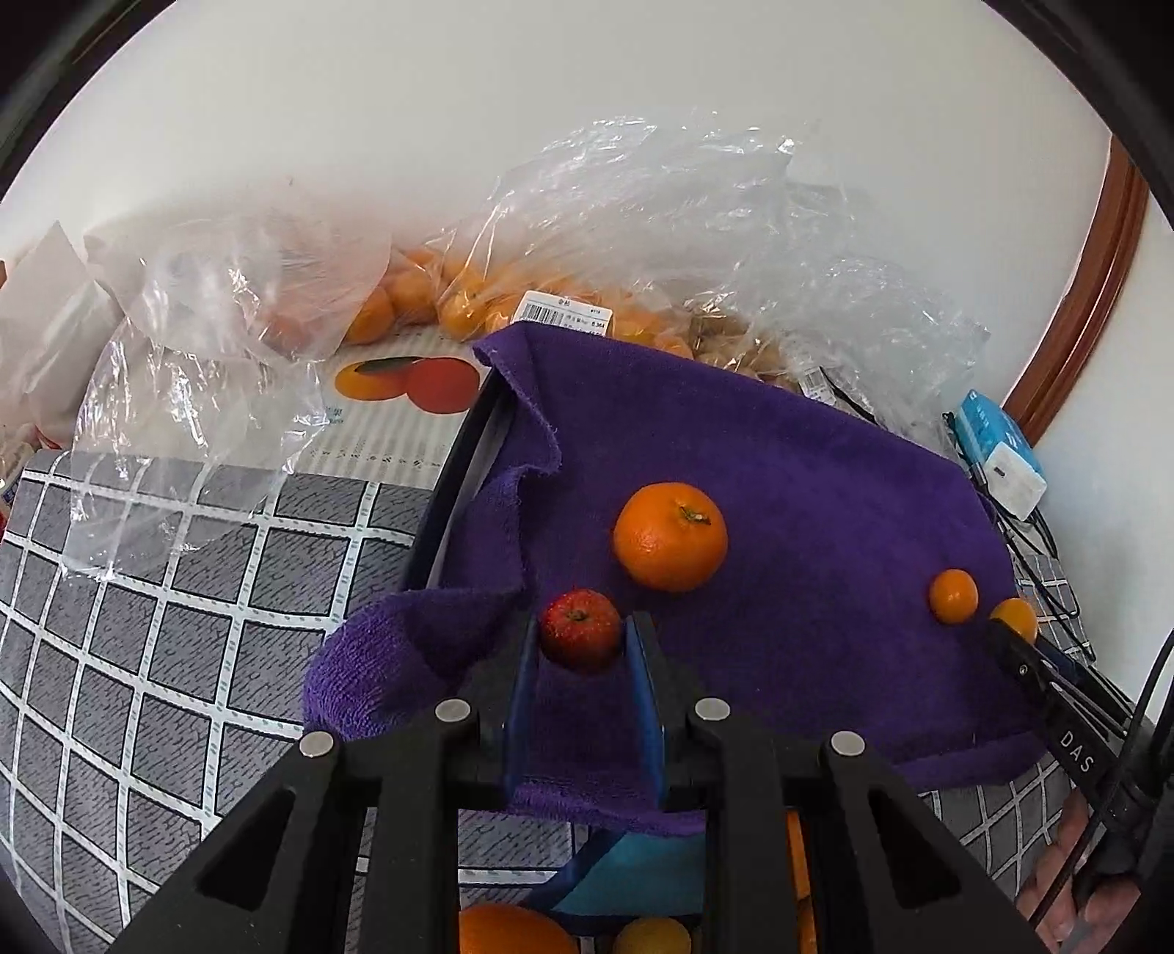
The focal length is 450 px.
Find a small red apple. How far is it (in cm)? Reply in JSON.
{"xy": [580, 624], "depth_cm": 11.2}
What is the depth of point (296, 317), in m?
0.175
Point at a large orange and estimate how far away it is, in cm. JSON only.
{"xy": [670, 538], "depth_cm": 15.1}
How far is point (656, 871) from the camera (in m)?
0.108
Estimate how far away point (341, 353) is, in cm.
24.0
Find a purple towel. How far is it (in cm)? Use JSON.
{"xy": [813, 627], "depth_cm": 17.4}
